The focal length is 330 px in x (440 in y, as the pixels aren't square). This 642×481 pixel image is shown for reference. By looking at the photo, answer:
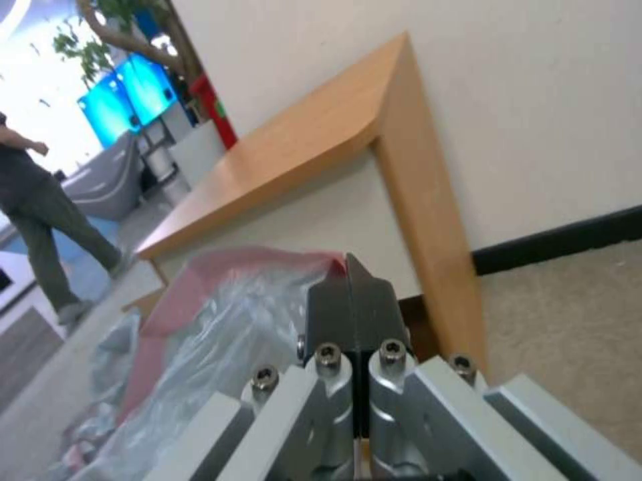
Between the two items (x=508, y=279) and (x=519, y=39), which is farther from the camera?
(x=508, y=279)

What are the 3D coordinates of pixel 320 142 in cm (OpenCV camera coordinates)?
(-0.2, -7.6, 33.5)

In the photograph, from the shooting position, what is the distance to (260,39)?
65.0 cm

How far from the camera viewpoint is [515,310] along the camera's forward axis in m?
0.637

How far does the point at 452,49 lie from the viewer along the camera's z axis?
56.3cm

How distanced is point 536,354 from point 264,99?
25.17 inches

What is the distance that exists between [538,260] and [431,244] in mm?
430

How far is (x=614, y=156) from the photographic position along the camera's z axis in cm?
56.3

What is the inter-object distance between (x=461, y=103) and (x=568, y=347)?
0.366 metres

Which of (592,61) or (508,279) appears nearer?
(592,61)

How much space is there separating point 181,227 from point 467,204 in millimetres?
546

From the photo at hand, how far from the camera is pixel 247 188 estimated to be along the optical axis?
366 mm

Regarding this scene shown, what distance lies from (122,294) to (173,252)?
224.1 centimetres

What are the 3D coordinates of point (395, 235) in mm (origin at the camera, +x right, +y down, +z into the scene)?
(78, -4, 349)

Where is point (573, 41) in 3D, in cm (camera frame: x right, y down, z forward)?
(39.6, -23.6, 51.1)

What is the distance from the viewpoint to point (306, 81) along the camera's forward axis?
0.658 meters

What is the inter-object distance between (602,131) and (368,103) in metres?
0.479

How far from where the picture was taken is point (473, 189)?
0.656 metres

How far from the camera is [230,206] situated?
1.214ft

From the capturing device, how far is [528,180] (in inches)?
24.43
